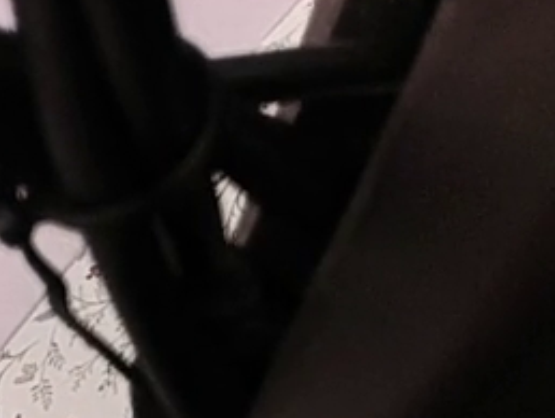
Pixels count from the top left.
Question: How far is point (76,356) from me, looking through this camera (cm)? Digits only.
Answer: 53.2

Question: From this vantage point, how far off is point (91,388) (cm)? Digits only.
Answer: 50.1

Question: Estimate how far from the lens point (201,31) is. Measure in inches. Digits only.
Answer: 25.1

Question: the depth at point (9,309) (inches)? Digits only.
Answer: 23.1

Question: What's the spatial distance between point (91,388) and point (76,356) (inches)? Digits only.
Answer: 1.6

